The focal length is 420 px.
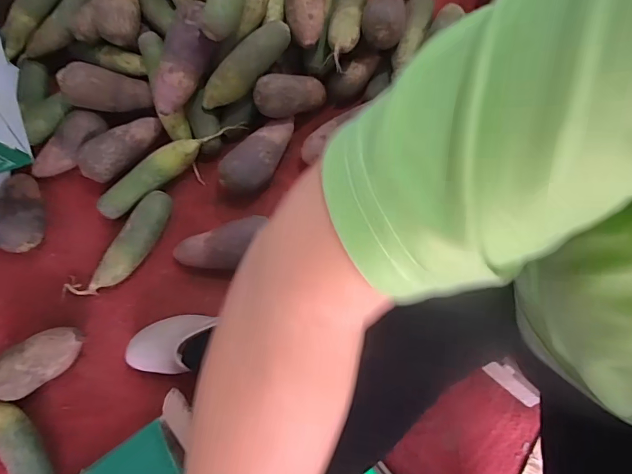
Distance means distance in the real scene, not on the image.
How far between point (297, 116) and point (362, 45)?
176mm

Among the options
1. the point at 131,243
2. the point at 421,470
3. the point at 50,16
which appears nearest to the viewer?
the point at 421,470

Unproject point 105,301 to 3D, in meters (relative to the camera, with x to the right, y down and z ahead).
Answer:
(-0.368, 0.113, 0.734)

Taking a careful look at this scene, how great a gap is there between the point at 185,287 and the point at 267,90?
370 millimetres

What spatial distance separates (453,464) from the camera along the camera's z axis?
65.2 centimetres

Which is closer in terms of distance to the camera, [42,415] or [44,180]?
[42,415]

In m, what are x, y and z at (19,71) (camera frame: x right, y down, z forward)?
(-0.578, -0.324, 0.819)

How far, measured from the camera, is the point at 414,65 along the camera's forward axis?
14.7 centimetres

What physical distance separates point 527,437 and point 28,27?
1140mm

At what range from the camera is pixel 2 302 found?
2.406 feet

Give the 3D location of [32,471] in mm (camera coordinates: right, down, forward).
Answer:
(-421, 349, 624)

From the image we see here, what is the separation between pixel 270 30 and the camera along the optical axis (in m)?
0.705

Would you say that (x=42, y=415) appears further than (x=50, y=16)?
No

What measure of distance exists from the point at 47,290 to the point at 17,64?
0.454m

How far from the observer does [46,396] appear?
2.249 ft

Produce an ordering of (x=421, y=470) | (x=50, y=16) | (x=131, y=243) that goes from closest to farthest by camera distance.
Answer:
(x=421, y=470), (x=131, y=243), (x=50, y=16)

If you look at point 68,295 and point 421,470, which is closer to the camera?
point 421,470

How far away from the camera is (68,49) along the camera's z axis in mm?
827

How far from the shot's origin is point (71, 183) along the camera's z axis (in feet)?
2.572

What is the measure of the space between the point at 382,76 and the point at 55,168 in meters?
0.631

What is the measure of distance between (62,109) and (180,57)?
0.902ft

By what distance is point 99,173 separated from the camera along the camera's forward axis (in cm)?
74.3

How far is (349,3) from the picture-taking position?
29.51 inches
